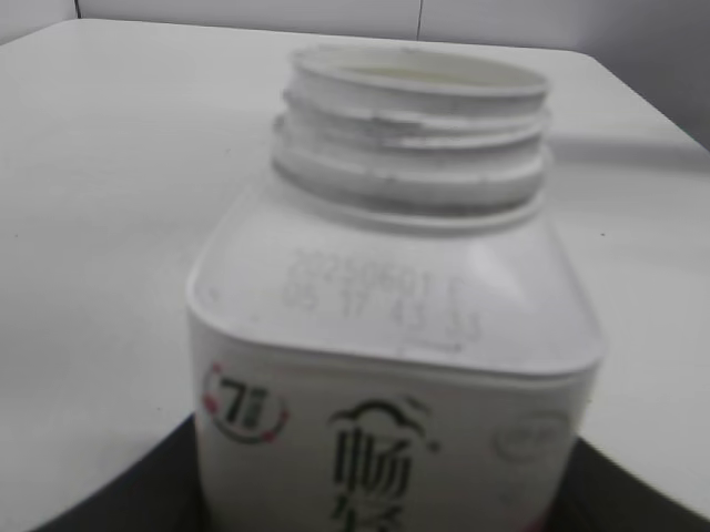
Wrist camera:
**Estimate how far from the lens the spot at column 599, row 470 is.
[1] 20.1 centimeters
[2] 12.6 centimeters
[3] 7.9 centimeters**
3

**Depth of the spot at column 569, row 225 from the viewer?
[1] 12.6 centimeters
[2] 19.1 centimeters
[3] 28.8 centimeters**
3

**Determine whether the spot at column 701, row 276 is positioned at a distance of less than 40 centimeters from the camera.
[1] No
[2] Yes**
2

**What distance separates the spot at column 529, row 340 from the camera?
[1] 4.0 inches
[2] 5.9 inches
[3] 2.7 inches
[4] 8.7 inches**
4

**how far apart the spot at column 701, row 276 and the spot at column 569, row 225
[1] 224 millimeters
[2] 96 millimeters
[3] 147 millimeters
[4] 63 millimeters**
4

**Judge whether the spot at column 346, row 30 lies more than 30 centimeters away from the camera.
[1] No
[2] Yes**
2

